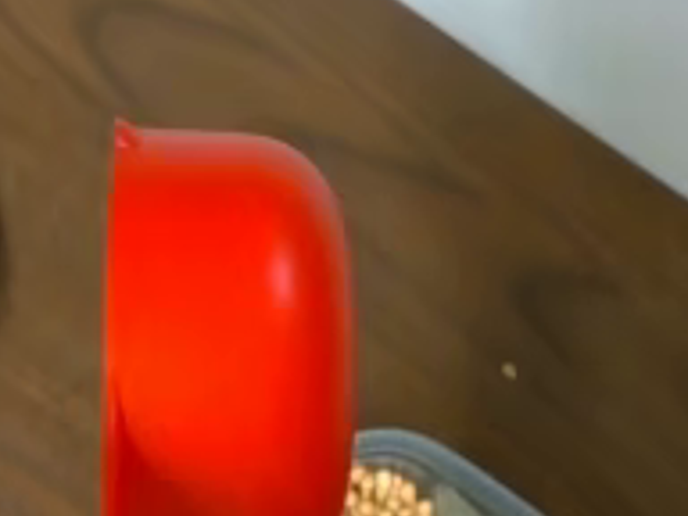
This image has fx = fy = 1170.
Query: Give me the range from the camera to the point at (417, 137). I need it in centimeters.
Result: 58.0 cm
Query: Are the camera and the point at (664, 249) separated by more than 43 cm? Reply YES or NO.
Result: YES
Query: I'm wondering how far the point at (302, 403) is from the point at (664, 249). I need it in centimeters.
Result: 52.3 cm
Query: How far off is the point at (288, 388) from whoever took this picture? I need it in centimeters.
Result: 10.3 cm
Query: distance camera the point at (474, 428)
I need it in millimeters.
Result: 535 mm
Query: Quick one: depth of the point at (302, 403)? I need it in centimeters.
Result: 10.3 cm
